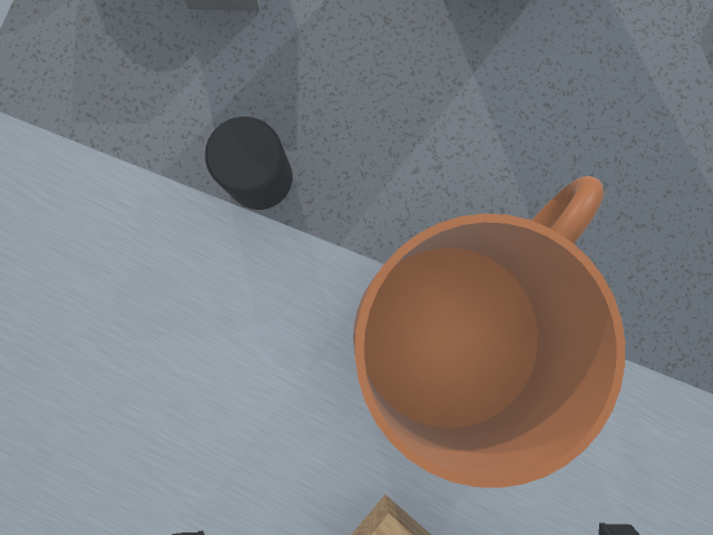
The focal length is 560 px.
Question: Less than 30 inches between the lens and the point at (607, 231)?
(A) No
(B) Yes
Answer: (B)

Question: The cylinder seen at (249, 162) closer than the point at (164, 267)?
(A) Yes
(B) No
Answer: (A)

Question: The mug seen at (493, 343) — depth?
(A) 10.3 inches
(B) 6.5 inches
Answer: (A)

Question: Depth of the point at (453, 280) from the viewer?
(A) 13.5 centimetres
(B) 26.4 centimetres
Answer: (B)

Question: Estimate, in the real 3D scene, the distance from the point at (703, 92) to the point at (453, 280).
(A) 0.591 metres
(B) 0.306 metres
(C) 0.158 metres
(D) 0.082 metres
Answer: (C)

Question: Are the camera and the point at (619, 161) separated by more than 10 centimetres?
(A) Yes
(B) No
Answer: (A)

